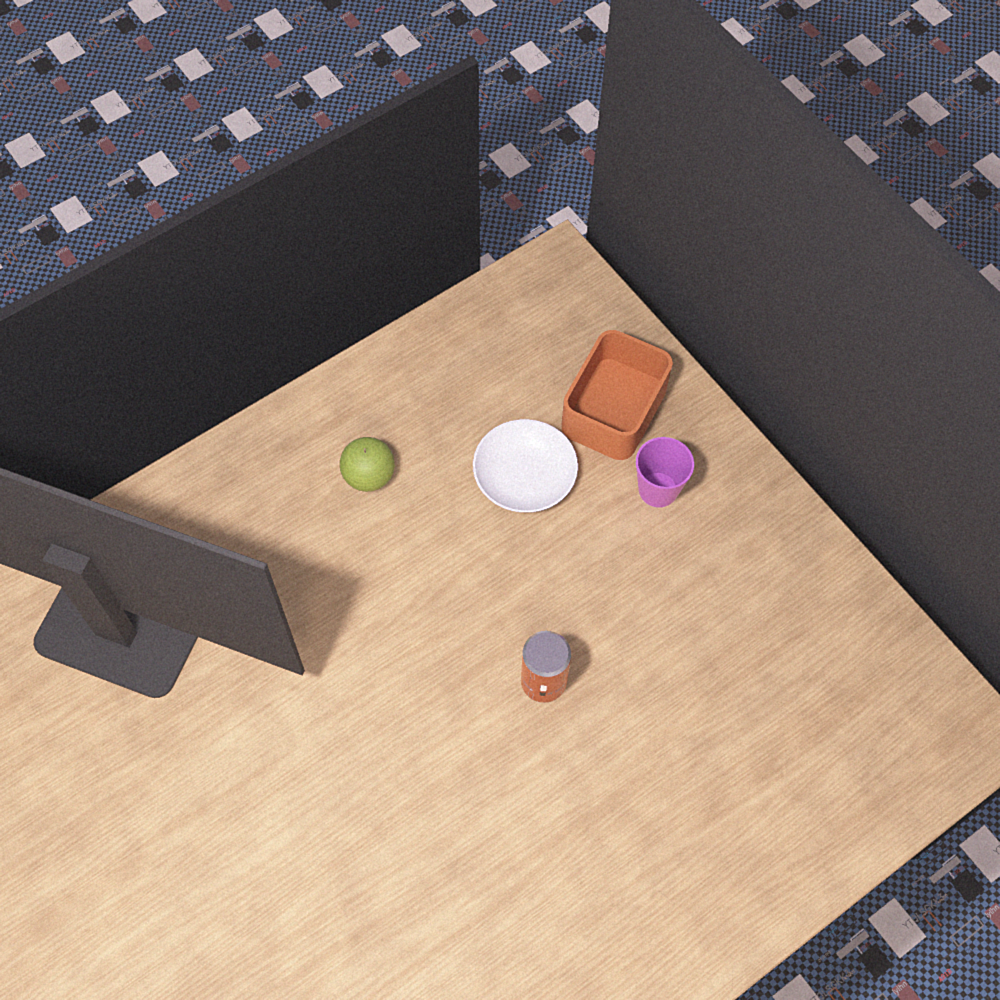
how far away is the bowl near (525, 465) from the camera in this shot
No need to be exact.
Answer: That's 217 centimeters.
If I'm looking through this camera, how far away is the bin near (616, 394)? No need to be exact.
Answer: It's roughly 222 centimeters from the lens.
What's the camera depth reading for the can near (545, 666)? No need to be exact.
Answer: Depth: 190 centimeters.
Is the point at (313, 302) at a shallower depth than the point at (101, 723)?
Answer: nope
